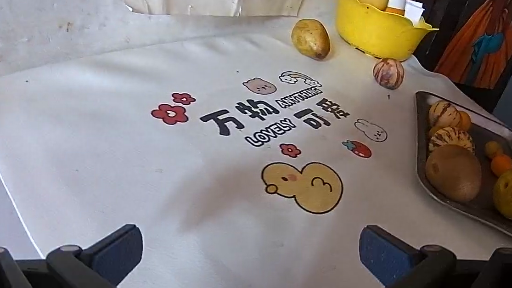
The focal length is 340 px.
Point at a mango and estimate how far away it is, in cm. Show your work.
Location: (311, 39)
Edges: (290, 39), (329, 39)
Apparent size = 329 − 290 = 39 px
Real size ≈ 5.8 cm
Depth = focal length × real size ÷ apparent size = 340 × 5.8 ÷ 39 = 50.6 cm
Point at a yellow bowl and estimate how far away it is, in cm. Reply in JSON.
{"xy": [379, 34], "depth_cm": 54.1}
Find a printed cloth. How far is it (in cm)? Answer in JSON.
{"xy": [110, 149], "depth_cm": 22.7}
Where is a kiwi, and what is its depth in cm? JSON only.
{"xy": [453, 172], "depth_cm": 26.5}
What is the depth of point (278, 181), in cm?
24.9
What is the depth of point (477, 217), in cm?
25.9
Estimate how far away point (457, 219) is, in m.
0.27
